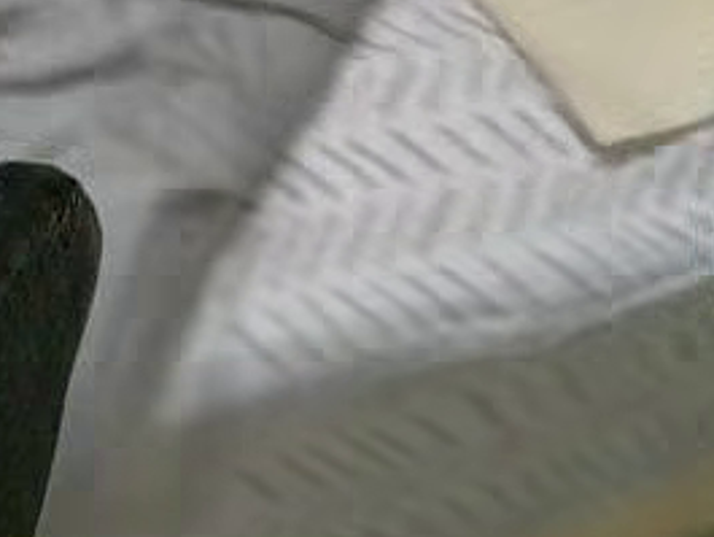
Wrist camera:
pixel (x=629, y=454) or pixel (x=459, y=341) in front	Pixel (x=459, y=341).
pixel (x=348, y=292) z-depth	42.3 cm.
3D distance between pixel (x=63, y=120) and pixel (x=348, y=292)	12.5 cm.
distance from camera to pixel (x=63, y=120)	39.7 cm.
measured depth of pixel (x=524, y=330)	44.0 cm.
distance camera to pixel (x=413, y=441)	45.6 cm.
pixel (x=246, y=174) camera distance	42.4 cm.
